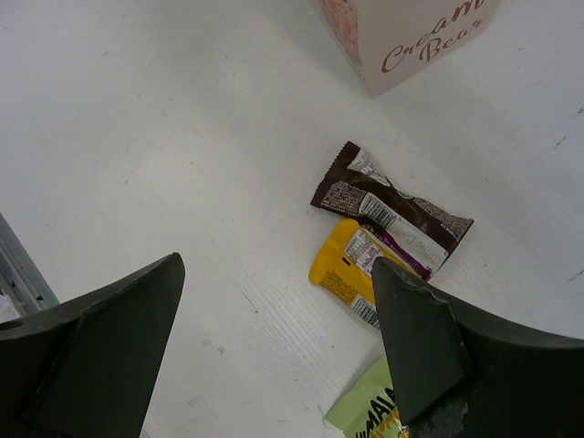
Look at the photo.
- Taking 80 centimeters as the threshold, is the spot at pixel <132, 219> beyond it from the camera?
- No
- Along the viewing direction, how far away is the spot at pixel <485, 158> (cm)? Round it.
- Around 29 centimeters.
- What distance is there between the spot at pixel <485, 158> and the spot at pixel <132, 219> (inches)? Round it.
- Straight line: 13 inches.
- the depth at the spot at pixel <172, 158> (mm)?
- That's 347 millimeters.
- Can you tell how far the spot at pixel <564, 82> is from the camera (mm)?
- Depth: 281 millimeters.
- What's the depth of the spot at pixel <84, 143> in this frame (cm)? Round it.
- It's roughly 37 centimeters from the lens.
